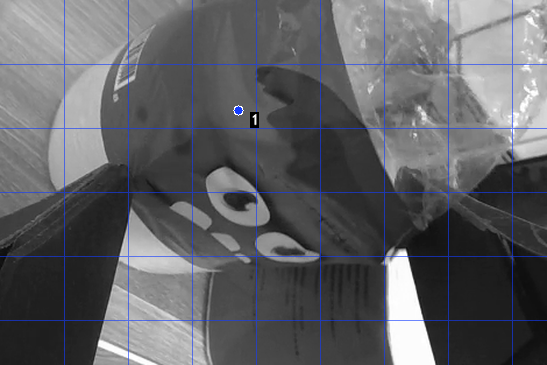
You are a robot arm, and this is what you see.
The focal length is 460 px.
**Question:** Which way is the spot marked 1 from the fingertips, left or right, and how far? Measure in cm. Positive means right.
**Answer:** -0.5

